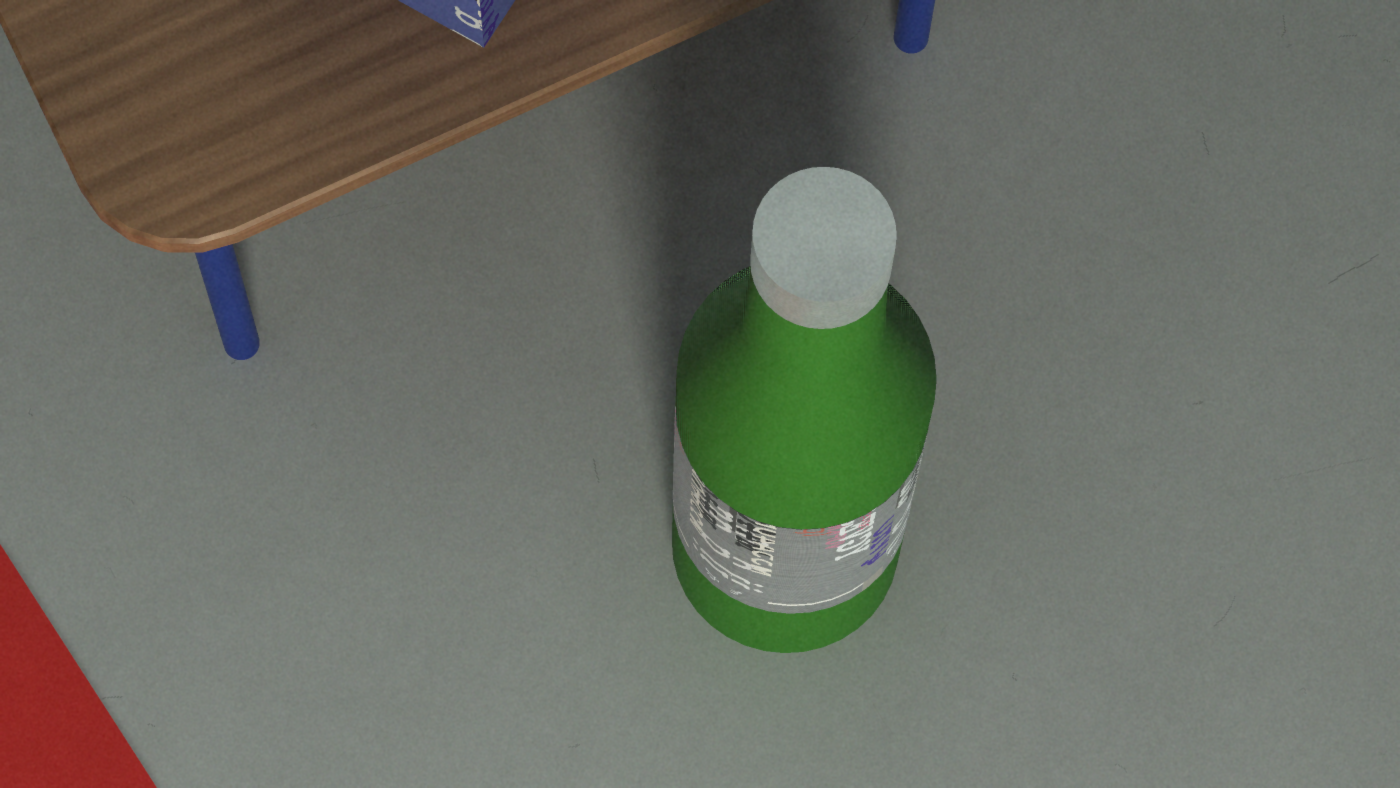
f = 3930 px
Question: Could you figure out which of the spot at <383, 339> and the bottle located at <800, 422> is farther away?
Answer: the spot at <383, 339>

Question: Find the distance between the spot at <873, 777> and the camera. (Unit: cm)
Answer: 101.6 centimeters

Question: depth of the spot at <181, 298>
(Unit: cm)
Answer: 105.4 centimeters

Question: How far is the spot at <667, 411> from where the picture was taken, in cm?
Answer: 104.6 centimeters

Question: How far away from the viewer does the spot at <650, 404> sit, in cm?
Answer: 104.7 centimeters

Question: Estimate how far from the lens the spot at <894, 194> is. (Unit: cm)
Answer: 106.7 centimeters

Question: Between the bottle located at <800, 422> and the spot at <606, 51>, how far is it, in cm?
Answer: 12.2 centimeters

